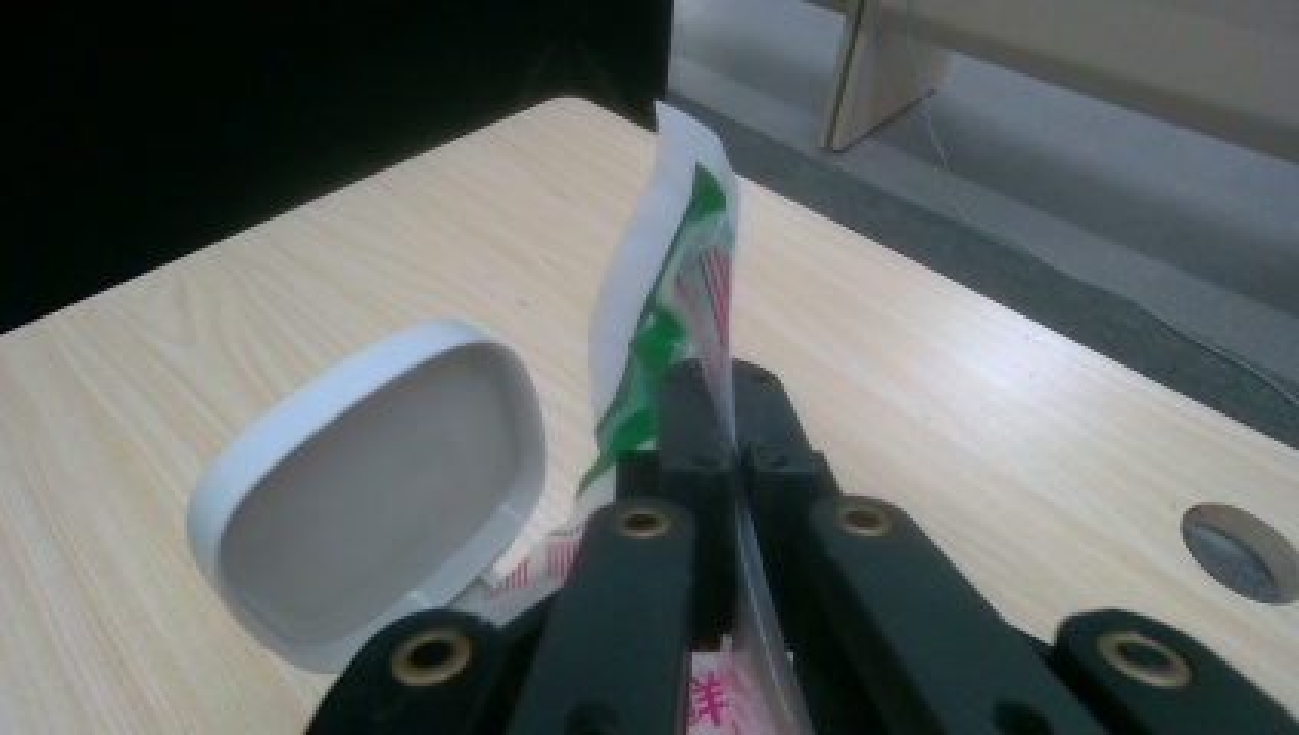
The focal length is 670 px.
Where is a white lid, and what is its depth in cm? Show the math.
Location: (375, 491)
Opposite edges: (217, 596), (534, 391)
Span in the image = sqrt((534 - 217)^2 + (596 - 391)^2) = 378 px
Physical span: about 7.5 cm
Depth = focal length * physical span / span in the image = 670 * 7.5 / 378 = 13.3 cm
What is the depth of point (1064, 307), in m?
1.35
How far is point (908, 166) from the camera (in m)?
1.69
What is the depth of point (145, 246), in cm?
64.8
